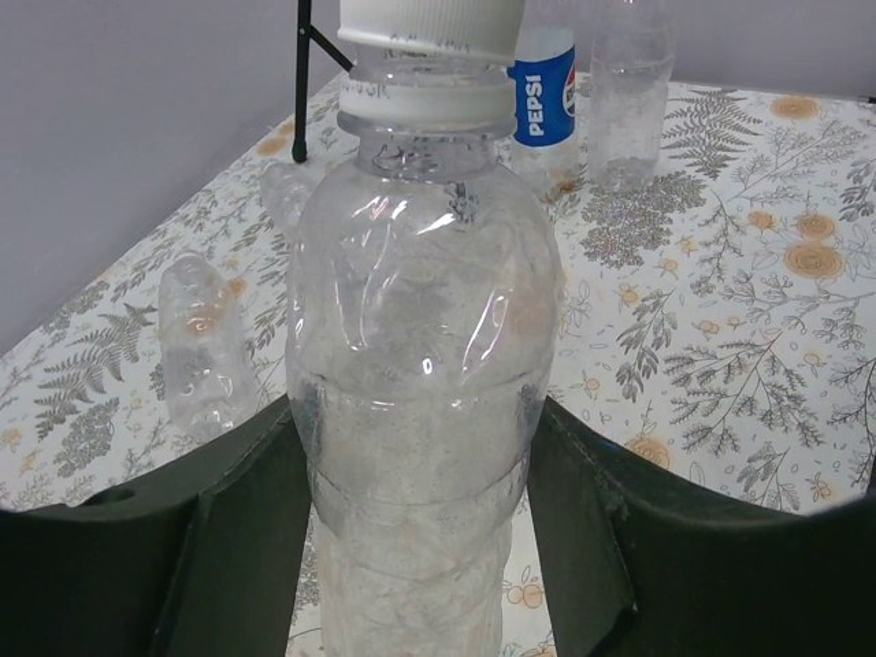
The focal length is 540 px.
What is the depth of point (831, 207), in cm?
44.5
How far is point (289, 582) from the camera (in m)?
0.11
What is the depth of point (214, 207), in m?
0.64
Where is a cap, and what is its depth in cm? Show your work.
Pixel: (475, 30)
Endpoints: (338, 32), (518, 32)
Size in pixels = 518 - 338 = 180 px
Real size ≈ 2.8 cm
Depth = focal length · real size / size in pixels = 540 · 2.8 / 180 = 8.4 cm
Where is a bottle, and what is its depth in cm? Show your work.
Pixel: (634, 41)
Endpoints: (591, 91), (667, 98)
Size in pixels = √((667 - 591)² + (98 - 91)²) = 76 px
Real size ≈ 6.2 cm
Depth = focal length · real size / size in pixels = 540 · 6.2 / 76 = 44.1 cm
